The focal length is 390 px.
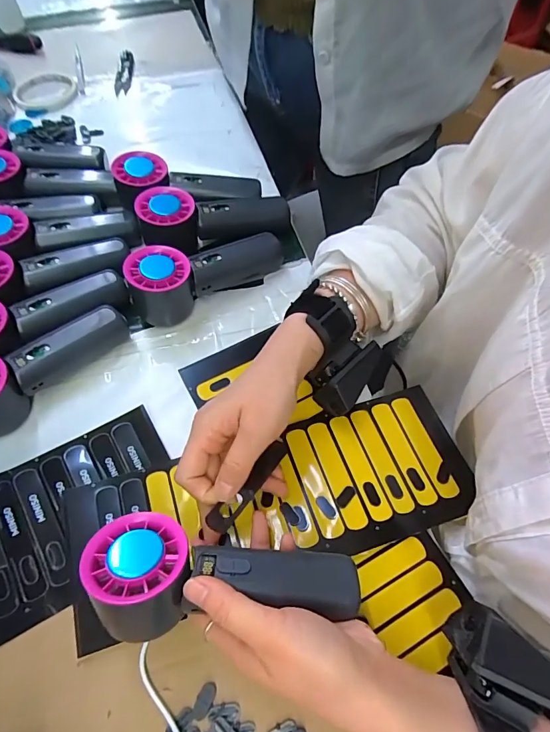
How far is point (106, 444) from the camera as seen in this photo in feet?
1.041

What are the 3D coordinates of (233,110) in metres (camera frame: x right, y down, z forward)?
(-0.056, -0.343, 0.572)

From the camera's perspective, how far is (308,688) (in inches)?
6.61

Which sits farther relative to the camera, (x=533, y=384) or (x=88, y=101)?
(x=88, y=101)

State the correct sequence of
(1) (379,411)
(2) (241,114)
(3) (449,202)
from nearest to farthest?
(3) (449,202) < (1) (379,411) < (2) (241,114)

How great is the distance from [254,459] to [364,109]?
396 mm

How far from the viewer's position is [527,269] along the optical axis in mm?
257

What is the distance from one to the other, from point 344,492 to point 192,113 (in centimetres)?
54.9

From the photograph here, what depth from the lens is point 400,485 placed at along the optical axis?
11.81 inches

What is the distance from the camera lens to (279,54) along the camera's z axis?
18.64 inches

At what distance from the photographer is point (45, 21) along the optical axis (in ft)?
2.456

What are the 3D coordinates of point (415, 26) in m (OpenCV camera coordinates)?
(0.134, -0.317, 0.404)

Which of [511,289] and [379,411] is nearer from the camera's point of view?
[511,289]

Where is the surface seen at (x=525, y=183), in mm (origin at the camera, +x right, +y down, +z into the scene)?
(145, -104, 238)

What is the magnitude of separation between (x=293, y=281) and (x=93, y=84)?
0.462 m

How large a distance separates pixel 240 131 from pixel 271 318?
0.310m

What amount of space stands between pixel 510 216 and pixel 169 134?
0.471 meters

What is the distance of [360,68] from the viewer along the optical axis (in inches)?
16.80

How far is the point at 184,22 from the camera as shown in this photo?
0.714 meters

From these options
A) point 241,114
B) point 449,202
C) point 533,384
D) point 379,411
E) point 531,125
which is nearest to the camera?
point 533,384

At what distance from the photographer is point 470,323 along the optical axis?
29.1cm

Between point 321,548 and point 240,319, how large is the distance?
0.737 ft

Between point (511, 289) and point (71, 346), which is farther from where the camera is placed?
point (71, 346)
